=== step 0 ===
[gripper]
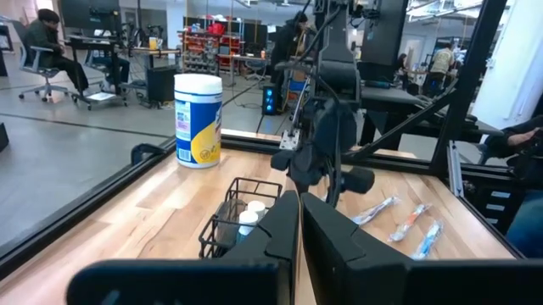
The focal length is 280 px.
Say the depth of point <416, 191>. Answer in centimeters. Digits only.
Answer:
51.8
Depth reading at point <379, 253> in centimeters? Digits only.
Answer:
6.0
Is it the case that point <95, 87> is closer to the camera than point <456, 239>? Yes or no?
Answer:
No
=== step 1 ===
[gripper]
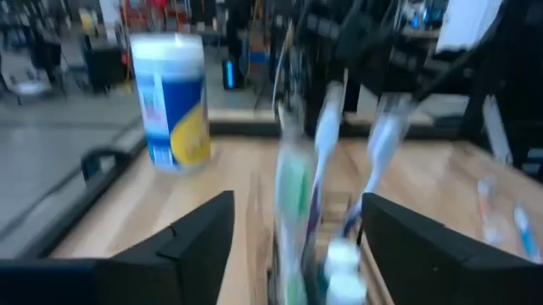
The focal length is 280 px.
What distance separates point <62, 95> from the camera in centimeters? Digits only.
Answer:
350.3
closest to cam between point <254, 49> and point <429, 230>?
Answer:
point <429, 230>
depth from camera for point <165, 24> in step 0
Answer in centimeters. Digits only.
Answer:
402.6
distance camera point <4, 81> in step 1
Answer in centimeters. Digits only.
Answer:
299.3
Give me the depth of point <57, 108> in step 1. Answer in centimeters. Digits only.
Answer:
309.9
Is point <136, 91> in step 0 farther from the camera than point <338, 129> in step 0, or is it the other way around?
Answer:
point <136, 91> in step 0
